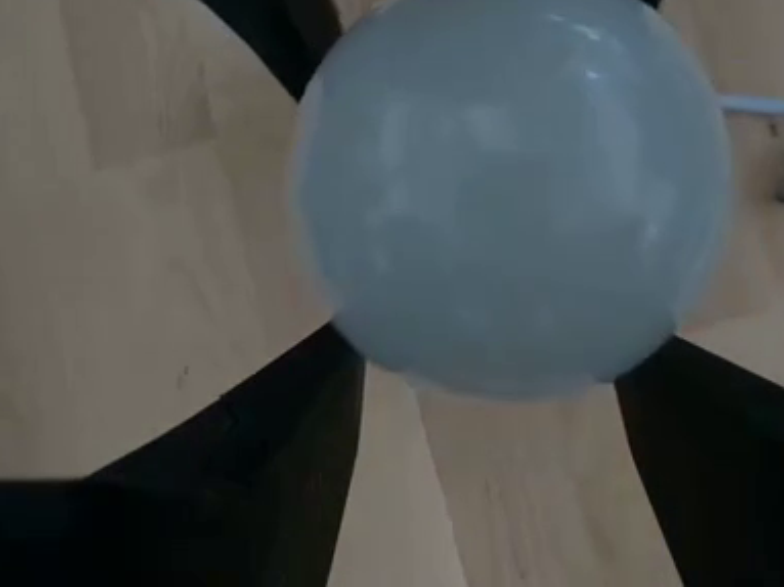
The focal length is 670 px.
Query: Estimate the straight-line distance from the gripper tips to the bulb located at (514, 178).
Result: 1.7 in.
